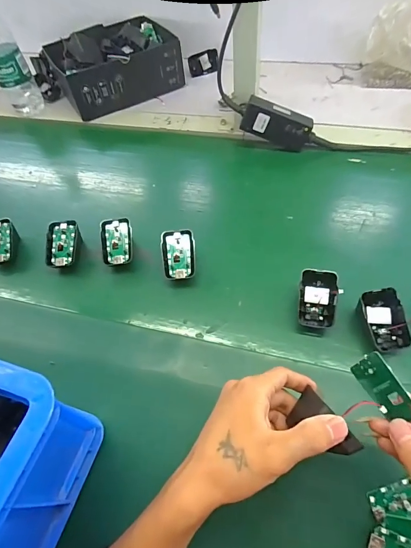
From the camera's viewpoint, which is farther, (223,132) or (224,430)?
(223,132)

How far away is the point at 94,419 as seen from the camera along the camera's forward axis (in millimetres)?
348

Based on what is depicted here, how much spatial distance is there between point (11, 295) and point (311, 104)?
633 millimetres

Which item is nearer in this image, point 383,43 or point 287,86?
point 383,43

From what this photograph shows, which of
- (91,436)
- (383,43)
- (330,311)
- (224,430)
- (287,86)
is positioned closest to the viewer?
(224,430)

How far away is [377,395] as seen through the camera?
27.5cm

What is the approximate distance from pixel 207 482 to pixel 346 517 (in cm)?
19.7

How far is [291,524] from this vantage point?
0.347 meters

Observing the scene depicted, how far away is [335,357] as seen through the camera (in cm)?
39.6

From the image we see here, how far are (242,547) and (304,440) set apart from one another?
0.624ft

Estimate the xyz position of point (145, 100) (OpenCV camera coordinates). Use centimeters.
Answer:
(-12.9, -37.3, 72.7)

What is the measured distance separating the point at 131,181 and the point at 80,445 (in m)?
0.420

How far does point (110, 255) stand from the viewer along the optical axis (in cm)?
48.1

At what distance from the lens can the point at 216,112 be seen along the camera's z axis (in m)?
0.665

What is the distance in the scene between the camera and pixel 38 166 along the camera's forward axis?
2.072ft

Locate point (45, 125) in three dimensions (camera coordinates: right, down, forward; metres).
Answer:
(-0.380, -0.353, 0.803)

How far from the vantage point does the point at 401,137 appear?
0.584m

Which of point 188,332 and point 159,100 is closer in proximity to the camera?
point 188,332

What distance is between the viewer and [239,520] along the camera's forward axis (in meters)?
0.346

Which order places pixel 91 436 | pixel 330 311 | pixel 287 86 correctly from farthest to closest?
pixel 287 86, pixel 330 311, pixel 91 436

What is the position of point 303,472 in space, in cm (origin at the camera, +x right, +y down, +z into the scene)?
(10.7, 21.5, 36.7)

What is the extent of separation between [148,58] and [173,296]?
514 mm

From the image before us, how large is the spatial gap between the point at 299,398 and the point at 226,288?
7.46 inches
